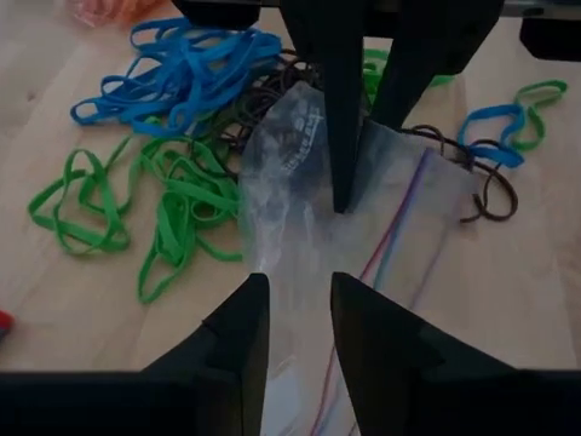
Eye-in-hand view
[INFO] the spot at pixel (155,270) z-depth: 0.211 m
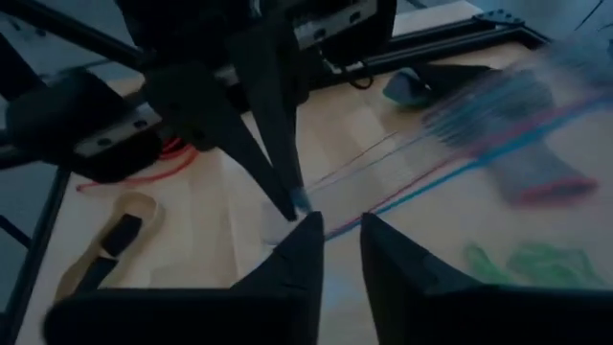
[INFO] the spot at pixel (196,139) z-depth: 0.158 m
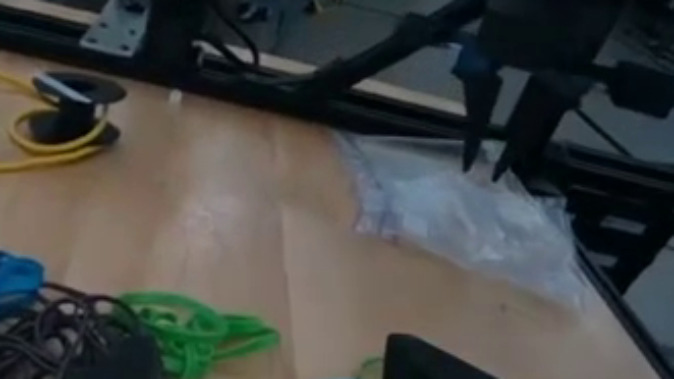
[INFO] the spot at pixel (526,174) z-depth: 0.701 m
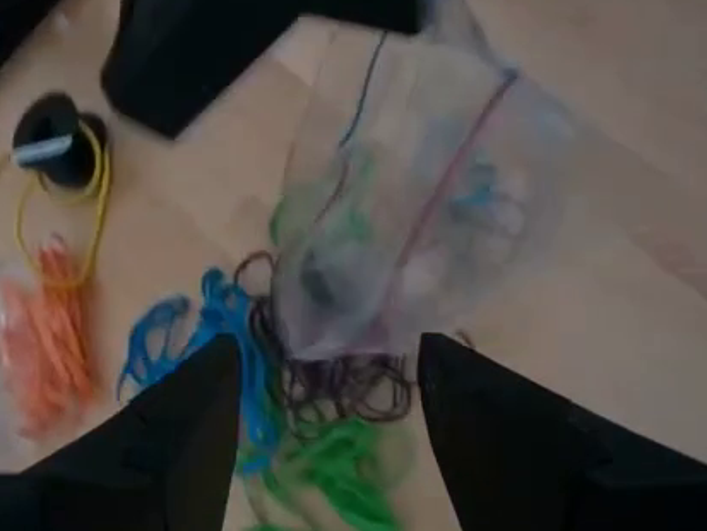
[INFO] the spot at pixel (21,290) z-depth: 0.393 m
